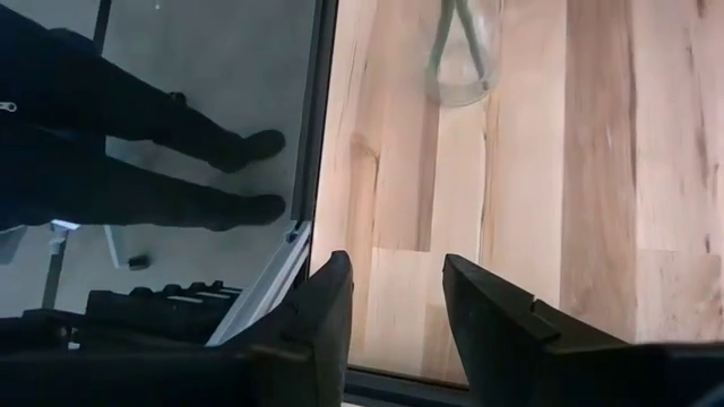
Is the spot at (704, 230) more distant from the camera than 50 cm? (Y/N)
N
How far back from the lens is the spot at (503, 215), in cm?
25.8 cm
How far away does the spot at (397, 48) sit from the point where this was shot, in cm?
30.6 cm
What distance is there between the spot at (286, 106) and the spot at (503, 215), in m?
1.147 m
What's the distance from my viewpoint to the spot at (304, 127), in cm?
32.3 cm
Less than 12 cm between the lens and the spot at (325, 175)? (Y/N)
N
